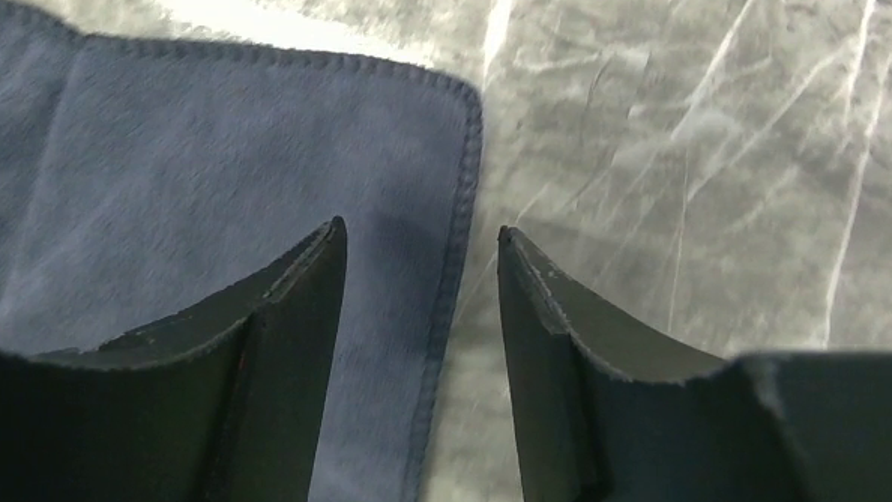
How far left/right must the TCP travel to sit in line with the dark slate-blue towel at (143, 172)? Around 3.3in to the left.
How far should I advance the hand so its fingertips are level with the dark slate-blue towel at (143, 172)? 1.0in from the fingertips.
